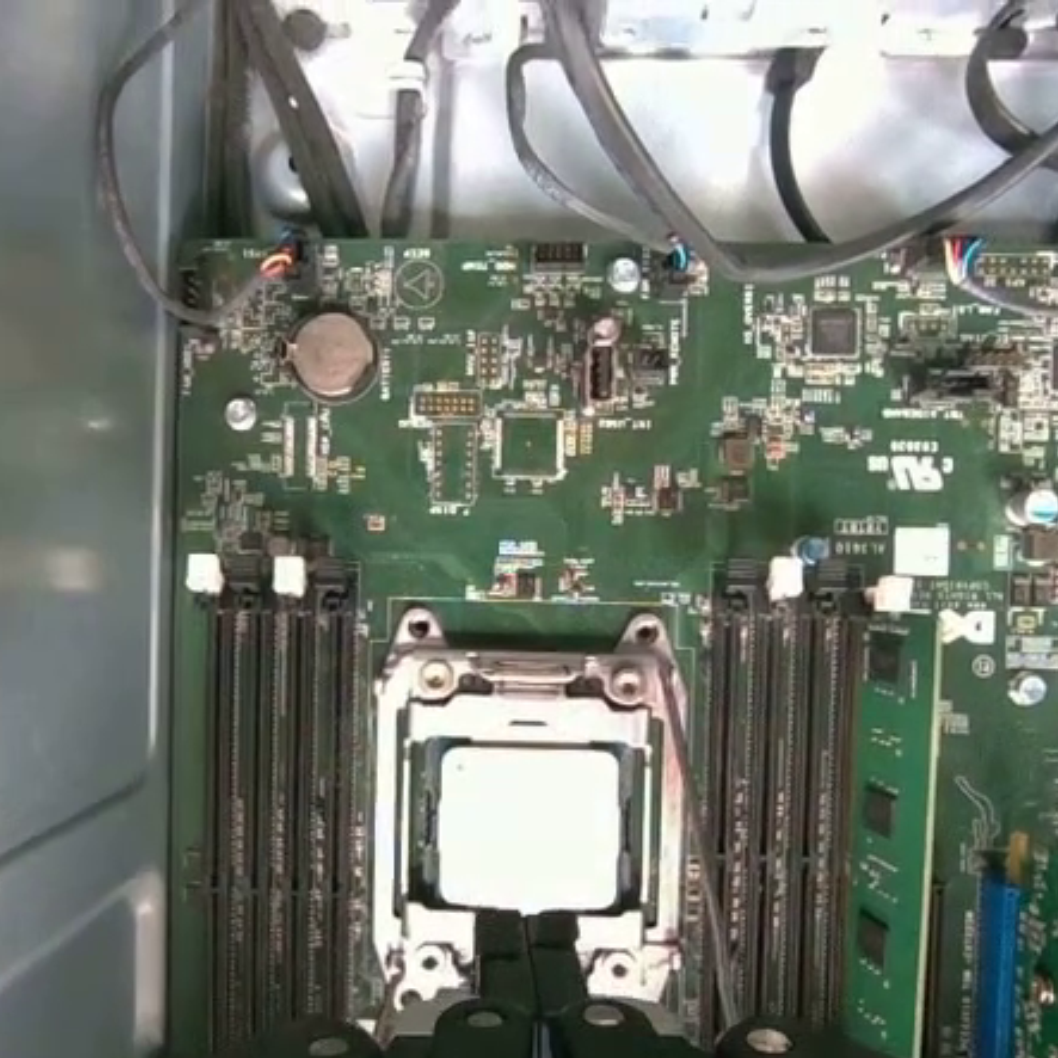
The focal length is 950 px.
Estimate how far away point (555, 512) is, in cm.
23.4
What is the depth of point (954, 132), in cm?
24.0
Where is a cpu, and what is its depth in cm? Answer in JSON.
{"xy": [533, 827], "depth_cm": 22.7}
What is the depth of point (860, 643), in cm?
22.3
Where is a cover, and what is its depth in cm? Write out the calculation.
Position in the image: (529, 696)
Opposite edges: (373, 814), (691, 821)
Span in the image = √((691 - 373)² + (821 - 814)²) = 318 px
Real span ≈ 7.8 cm
Distance from the camera = focal length × real span / span in the image = 950 × 7.8 / 318 = 23.3 cm
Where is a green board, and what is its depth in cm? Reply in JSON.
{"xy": [669, 481], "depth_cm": 23.3}
